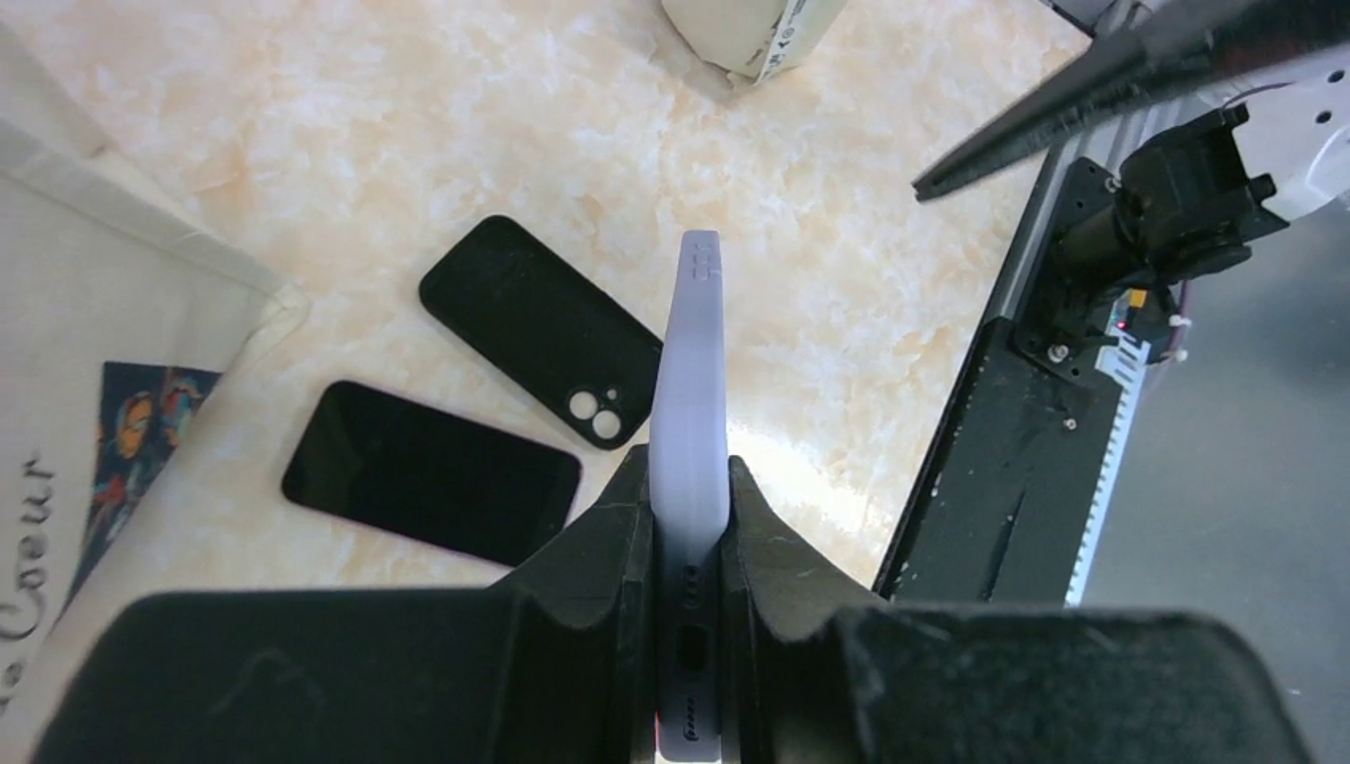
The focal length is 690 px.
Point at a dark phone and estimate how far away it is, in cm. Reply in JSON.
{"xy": [400, 468], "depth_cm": 36.8}
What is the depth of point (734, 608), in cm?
8.0
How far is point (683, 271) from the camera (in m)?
0.176
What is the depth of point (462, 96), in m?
0.441
